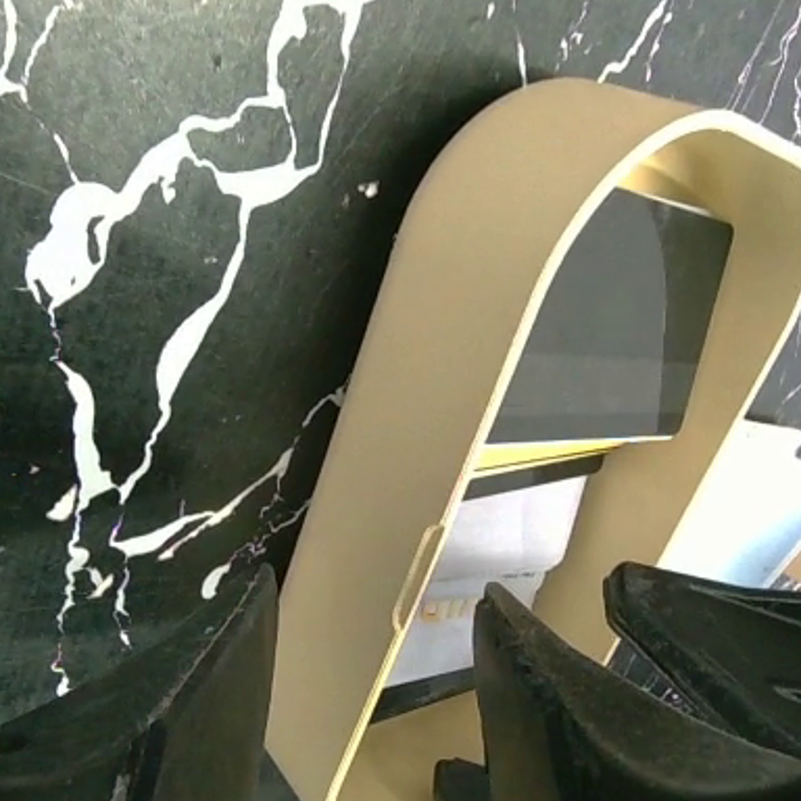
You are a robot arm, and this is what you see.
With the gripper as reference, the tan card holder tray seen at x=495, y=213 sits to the right.
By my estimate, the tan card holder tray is 5.4 inches from the camera.
